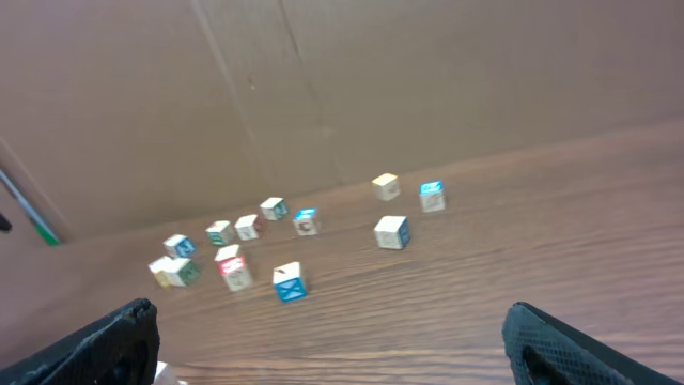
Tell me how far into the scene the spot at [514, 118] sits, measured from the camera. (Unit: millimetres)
Roughly 550 millimetres from the viewpoint.
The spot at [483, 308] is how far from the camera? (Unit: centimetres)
Looks like 31.3 centimetres.
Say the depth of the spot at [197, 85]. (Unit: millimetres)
Roughly 627 millimetres.
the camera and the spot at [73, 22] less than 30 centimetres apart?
No.
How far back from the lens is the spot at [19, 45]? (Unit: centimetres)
Maybe 66.7 centimetres.
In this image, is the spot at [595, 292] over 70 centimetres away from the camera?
No.
